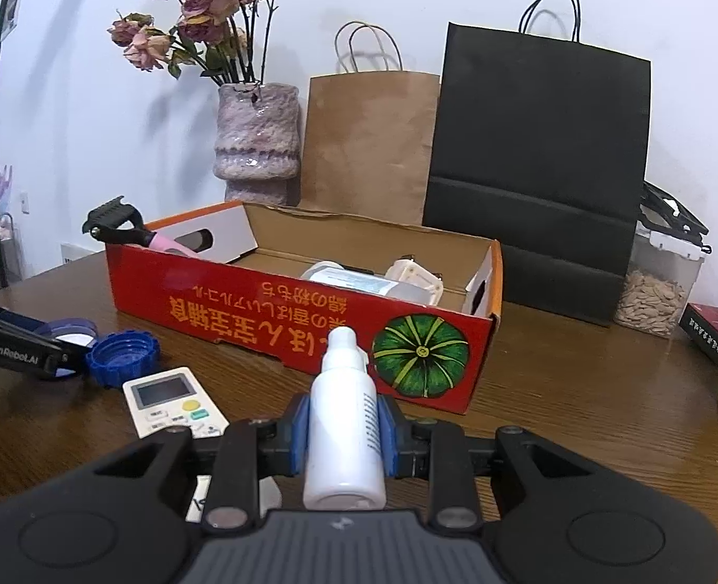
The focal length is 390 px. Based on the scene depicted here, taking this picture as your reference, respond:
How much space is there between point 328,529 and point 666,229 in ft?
1.53

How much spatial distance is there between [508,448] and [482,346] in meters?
0.14

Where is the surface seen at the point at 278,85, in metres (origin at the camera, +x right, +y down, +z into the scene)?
(-0.111, -0.294, 0.491)

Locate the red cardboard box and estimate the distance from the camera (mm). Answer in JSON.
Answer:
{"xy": [290, 320], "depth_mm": 249}

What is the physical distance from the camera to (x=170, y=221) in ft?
1.21

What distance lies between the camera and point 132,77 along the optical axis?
0.70m

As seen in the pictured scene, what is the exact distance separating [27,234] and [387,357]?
166.0cm

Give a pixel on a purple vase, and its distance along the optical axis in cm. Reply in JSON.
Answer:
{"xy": [259, 142], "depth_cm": 50.7}

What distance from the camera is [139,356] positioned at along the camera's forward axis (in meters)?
0.23

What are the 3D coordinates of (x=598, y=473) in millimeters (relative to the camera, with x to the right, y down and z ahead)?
(48, 35, 61)

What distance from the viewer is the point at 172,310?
288mm

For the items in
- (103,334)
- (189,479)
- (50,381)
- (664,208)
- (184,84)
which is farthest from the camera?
(184,84)

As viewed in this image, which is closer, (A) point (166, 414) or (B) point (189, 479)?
(B) point (189, 479)

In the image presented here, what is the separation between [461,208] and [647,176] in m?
0.29

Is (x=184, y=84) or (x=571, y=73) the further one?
(x=184, y=84)

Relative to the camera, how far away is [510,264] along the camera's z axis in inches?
16.66

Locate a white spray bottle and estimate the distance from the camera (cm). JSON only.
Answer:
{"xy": [343, 405], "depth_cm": 12.3}

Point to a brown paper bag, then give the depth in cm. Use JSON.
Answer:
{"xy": [369, 142], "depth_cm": 49.5}

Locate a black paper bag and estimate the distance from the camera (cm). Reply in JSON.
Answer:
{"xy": [537, 168], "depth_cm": 38.4}

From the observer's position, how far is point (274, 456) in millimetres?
88

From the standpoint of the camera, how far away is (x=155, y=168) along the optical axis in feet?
2.47

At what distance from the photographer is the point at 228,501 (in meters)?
0.06
